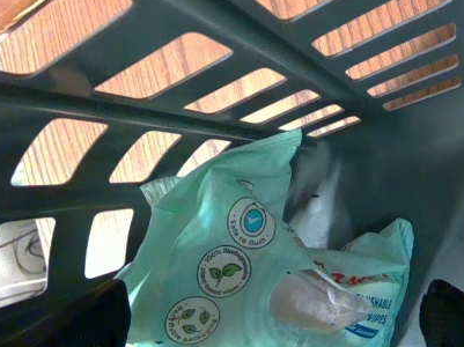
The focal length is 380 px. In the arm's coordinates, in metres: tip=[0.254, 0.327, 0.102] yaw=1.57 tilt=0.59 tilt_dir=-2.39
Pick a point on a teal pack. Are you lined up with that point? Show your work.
Teal pack: at (222, 253)
Going straight down, the gripper lands at: (282, 290)
Offset right in the picture ≈ -0.011 m
Offset up in the picture ≈ 0.011 m
Picture right, in the arm's axes = (cos(yaw), sin(yaw)) = (cos(1.57), sin(1.57)) = (0.001, 1.000)
Picture up, in the arm's axes = (-sin(yaw), cos(yaw)) = (-1.000, 0.001)
Move = offset right × picture right + offset up × picture up = -0.011 × (0.001, 1.000) + 0.011 × (-1.000, 0.001) = (-0.011, -0.011) m
Target = tip + move = (0.254, 0.327) + (-0.011, -0.011) = (0.243, 0.316) m
Length of the move = √((-0.011)² + (-0.011)²) = 0.016 m
Lined up (within 0.02 m)? 0.016 < 0.02, so yes
